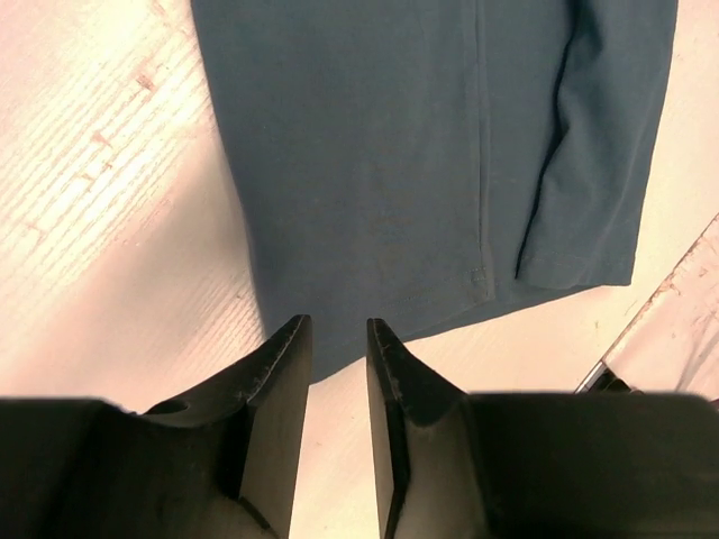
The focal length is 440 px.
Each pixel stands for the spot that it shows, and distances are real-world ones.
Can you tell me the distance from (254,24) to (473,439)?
202mm

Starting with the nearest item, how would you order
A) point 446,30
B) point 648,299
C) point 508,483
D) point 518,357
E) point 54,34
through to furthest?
1. point 508,483
2. point 54,34
3. point 446,30
4. point 518,357
5. point 648,299

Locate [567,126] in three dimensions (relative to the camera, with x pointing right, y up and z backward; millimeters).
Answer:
(119, 84, -243)

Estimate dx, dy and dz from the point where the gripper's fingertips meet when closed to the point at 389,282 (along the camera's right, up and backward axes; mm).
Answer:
(25, 14, -94)

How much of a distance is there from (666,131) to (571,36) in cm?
10.0

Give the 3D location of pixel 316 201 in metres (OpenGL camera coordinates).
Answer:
(-0.019, 0.037, -0.217)

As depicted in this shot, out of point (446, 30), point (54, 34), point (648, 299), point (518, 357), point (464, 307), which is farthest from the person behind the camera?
point (648, 299)

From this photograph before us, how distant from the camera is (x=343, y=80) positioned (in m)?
0.206

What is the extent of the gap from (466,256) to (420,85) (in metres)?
0.097

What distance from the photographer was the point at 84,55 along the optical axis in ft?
0.562

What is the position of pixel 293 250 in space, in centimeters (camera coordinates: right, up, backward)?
(-3.0, 1.3, -22.1)

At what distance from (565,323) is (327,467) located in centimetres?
18.4

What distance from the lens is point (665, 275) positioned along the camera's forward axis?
31.8 centimetres

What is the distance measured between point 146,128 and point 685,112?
1.052 ft

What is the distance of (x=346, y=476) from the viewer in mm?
273

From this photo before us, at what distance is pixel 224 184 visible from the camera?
202 millimetres

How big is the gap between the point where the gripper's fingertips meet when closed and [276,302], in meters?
0.083

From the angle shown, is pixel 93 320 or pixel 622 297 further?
pixel 622 297

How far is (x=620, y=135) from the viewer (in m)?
0.242

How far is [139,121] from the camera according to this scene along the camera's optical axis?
18.4 centimetres

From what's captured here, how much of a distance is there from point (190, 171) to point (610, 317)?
29.1 cm

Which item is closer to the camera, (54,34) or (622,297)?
(54,34)

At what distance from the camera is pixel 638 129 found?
244mm

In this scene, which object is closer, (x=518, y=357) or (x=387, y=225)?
(x=387, y=225)

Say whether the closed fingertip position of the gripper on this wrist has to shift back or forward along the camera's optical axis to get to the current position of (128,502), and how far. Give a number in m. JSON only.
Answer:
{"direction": "back", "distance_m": 0.110}

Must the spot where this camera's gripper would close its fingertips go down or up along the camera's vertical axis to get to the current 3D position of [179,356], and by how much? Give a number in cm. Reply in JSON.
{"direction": "down", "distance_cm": 2.3}

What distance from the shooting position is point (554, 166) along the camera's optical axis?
252 millimetres
